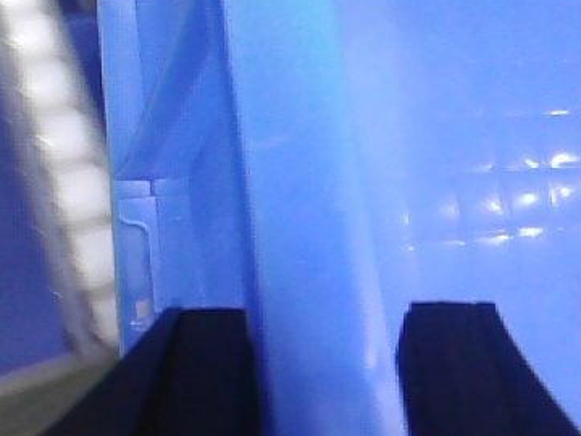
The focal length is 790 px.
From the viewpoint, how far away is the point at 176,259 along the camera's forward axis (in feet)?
0.68

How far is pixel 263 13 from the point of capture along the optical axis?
0.10 meters

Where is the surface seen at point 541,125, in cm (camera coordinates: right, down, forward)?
(10.0, -3.7, 31.1)

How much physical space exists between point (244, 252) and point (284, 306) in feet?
0.04

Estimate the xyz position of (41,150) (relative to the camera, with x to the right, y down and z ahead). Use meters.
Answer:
(-0.122, -0.033, 0.393)

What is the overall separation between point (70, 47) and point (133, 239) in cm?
27.9

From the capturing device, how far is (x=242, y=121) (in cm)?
9.3

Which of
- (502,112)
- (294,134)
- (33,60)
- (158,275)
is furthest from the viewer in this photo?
(33,60)

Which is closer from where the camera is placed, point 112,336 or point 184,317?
point 184,317

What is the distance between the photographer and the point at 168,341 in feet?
0.34

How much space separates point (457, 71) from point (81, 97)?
8.08 inches

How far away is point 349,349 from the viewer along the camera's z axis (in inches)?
4.25

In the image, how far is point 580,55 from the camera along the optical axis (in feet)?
1.03

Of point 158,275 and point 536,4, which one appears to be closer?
point 158,275

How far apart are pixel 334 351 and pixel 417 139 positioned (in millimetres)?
205

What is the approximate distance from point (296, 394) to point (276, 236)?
0.074ft

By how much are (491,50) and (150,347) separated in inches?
9.60

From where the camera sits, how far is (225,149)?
0.12 m

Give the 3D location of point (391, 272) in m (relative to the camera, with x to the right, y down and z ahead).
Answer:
(0.039, 0.021, 0.310)

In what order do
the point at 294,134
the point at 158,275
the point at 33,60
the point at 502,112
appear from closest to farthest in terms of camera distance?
1. the point at 294,134
2. the point at 158,275
3. the point at 502,112
4. the point at 33,60

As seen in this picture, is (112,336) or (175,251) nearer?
(175,251)

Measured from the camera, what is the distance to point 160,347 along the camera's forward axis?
0.326ft

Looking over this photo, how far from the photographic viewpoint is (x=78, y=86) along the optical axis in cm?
41.7
